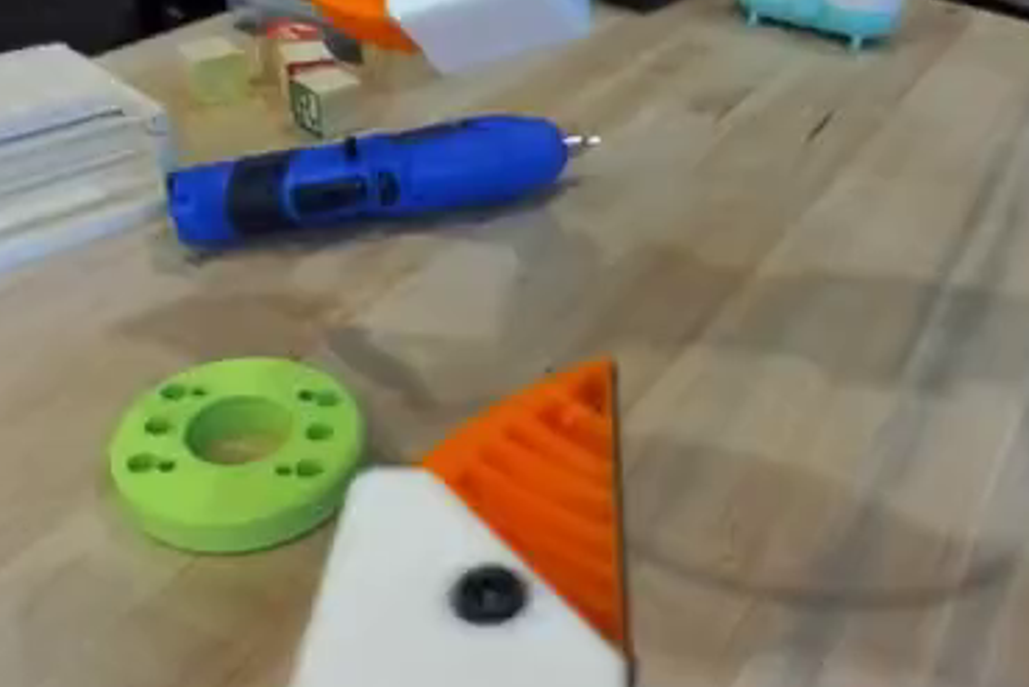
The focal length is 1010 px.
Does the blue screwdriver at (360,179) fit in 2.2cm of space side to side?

No

